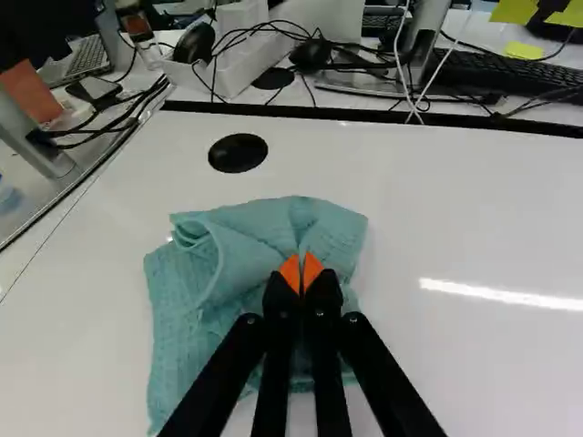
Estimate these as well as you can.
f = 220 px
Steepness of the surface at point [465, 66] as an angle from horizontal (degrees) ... 2
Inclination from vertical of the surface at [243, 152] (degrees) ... 90
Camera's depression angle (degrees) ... 56
